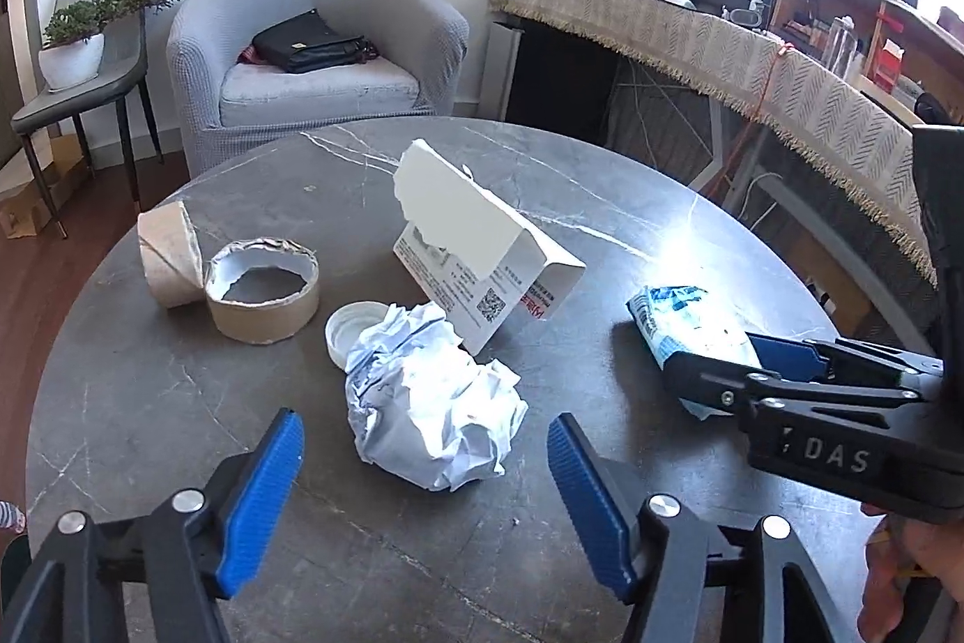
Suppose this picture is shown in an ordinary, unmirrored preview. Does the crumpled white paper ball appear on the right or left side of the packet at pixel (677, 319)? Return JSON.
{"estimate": "left"}
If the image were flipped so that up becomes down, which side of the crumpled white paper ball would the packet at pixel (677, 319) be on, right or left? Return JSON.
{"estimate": "right"}
